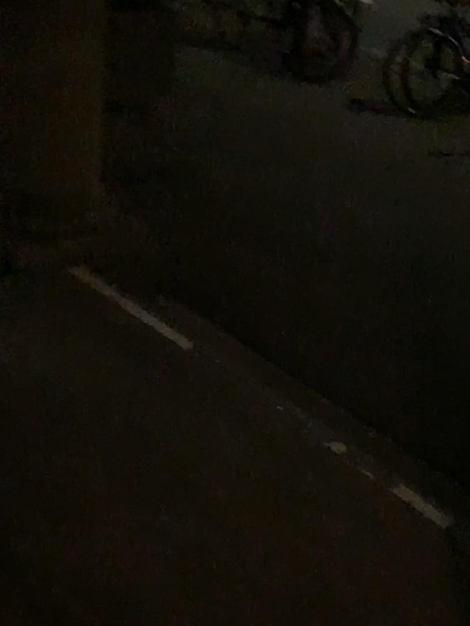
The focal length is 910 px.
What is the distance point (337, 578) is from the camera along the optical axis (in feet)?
7.10

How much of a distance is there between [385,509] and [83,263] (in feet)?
5.49

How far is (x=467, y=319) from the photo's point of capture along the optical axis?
3.96 m

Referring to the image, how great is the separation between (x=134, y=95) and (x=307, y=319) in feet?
5.92

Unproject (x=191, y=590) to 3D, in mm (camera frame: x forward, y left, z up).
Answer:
(2073, 96, -614)

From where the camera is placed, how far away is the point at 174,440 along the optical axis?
259 cm

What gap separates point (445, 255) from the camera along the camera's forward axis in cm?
461

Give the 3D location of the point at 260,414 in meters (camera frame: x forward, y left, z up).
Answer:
(2.76, -0.08, -0.30)

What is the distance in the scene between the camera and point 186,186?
498 centimetres

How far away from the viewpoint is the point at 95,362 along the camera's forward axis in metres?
2.93

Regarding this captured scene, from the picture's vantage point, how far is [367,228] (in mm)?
4792

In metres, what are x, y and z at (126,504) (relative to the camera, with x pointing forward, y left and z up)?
(2.32, 0.27, -0.47)

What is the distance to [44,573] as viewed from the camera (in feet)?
6.80

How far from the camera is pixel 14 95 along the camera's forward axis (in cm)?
339
